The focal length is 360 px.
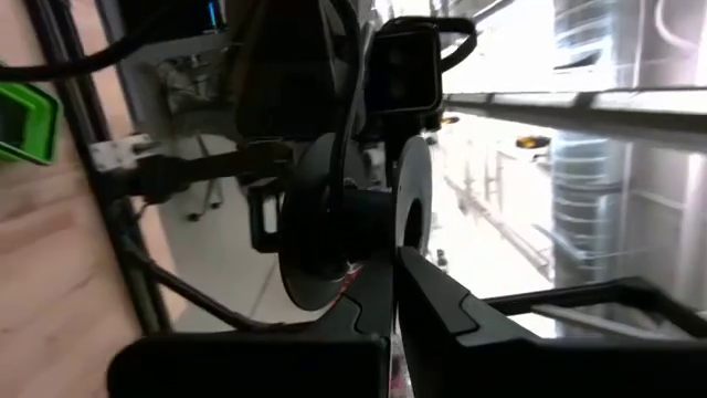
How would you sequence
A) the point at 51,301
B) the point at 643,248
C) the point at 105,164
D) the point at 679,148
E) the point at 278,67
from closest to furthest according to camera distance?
the point at 278,67 → the point at 51,301 → the point at 105,164 → the point at 679,148 → the point at 643,248

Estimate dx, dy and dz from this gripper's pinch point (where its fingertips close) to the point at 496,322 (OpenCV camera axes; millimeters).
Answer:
(14, 2, -48)

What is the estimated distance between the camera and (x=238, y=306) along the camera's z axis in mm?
3209

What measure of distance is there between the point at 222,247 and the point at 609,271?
309.5 cm

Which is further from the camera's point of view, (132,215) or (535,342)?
(132,215)

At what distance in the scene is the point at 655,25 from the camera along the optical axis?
6.909 ft

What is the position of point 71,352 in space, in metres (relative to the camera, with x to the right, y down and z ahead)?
(-0.447, 0.236, 0.556)

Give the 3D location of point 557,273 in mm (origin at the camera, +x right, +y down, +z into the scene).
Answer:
(1706, 606, 3007)

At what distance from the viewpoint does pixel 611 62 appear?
89.30 inches

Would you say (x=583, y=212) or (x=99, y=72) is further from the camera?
(x=583, y=212)

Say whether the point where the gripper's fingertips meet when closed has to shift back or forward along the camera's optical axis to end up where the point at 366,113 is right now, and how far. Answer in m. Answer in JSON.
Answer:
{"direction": "forward", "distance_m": 0.089}

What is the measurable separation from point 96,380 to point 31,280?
21.2cm

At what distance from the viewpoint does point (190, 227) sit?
8.525 feet

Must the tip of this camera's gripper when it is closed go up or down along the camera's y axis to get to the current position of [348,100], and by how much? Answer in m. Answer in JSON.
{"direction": "up", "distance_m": 0.063}

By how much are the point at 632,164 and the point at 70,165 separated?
310.3cm

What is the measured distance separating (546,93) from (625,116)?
34.84 inches

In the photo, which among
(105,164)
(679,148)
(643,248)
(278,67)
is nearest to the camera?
(278,67)

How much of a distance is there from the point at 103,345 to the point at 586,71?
296.5 centimetres

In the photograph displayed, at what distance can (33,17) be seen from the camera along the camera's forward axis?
1.876 feet

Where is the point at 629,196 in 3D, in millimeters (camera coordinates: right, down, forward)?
(1997, -42, 2586)

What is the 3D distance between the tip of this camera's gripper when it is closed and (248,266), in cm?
372.5

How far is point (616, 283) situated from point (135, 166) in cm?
98.6

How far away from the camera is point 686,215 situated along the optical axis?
6.948 feet

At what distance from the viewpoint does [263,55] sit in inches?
5.38

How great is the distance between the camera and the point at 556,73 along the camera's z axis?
9.021ft

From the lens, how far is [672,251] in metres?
2.325
